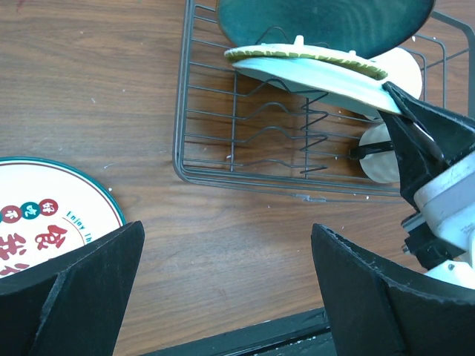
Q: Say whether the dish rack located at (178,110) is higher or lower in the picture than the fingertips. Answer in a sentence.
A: The dish rack located at (178,110) is higher in the picture.
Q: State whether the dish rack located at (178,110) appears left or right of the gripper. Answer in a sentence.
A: The dish rack located at (178,110) is positioned to the gripper's left.
